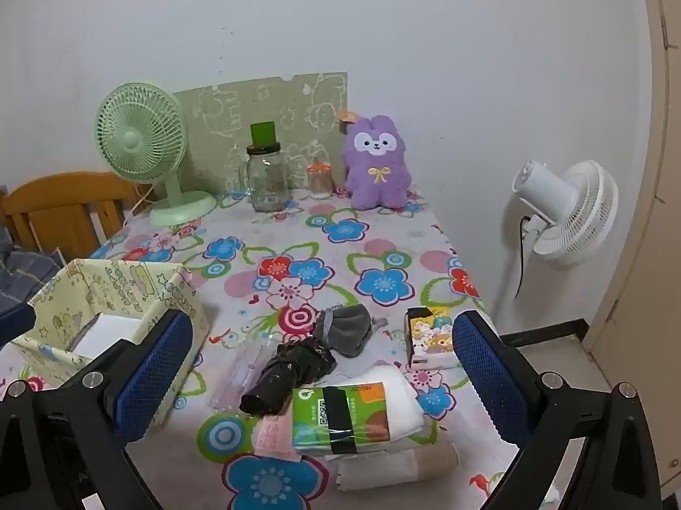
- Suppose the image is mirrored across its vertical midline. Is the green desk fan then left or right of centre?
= right
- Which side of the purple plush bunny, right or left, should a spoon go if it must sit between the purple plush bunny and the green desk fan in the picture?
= left
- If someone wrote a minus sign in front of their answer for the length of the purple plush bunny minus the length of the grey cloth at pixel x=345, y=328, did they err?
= yes
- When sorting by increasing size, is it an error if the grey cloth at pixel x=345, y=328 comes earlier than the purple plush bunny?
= no
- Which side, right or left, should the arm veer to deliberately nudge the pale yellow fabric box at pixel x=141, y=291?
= left
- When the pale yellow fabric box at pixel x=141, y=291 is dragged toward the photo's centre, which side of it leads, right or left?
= right
